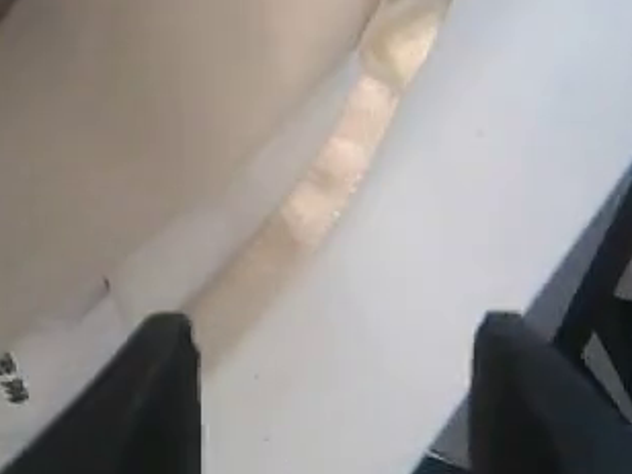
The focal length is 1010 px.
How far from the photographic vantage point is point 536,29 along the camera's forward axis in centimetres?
42.0

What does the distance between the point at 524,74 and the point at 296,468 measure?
18.8cm

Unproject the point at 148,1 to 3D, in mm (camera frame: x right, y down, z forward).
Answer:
(-41, -58, 243)

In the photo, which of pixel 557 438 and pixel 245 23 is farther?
pixel 245 23

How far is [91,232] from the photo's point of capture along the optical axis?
262 mm

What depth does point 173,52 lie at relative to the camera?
0.255m

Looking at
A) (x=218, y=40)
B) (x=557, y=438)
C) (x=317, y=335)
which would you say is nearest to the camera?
(x=557, y=438)

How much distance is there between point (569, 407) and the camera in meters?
0.095

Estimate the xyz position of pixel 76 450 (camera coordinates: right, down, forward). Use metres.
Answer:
(-0.020, 0.018, 0.088)

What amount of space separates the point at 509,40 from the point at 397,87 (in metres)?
0.112

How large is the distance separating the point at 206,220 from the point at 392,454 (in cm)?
10.2

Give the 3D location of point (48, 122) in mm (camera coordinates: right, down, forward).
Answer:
(-63, -27, 237)

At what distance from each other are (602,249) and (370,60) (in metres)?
0.258

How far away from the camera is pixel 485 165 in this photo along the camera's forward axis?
0.387 metres

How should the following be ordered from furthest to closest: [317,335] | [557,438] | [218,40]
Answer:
1. [317,335]
2. [218,40]
3. [557,438]

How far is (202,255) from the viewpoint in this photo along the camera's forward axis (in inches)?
11.86

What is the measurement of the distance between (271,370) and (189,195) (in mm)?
67

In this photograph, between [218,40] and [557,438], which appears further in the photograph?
[218,40]

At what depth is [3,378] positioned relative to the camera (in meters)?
0.268

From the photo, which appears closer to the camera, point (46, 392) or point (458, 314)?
point (46, 392)

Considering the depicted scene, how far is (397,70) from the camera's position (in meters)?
0.314

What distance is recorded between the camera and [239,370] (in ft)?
1.021

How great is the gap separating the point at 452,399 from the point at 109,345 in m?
0.128
